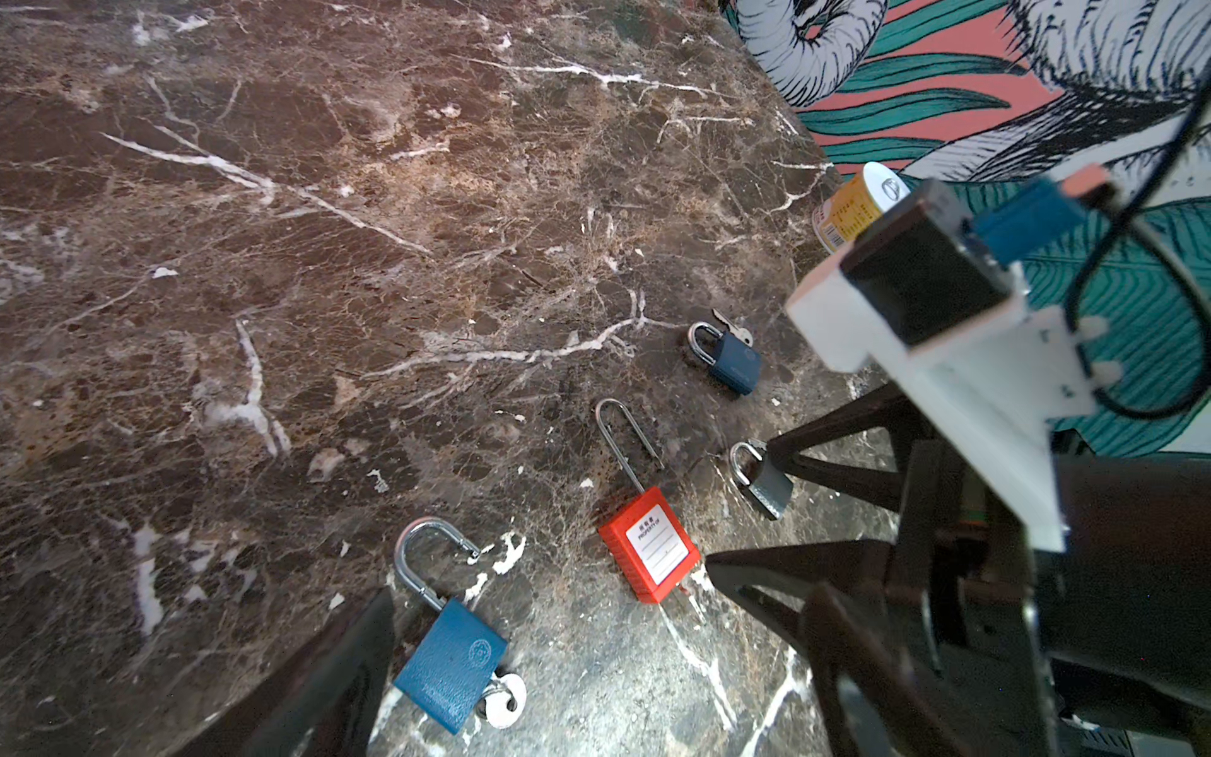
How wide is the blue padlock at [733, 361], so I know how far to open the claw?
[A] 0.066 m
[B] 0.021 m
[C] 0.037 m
C
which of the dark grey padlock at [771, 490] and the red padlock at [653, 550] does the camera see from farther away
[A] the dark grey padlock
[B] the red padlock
A
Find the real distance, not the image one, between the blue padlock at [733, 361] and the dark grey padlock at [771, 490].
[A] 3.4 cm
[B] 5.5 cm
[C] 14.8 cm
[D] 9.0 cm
D
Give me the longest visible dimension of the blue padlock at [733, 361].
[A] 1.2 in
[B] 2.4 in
B
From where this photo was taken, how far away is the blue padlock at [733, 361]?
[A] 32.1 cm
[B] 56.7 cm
A
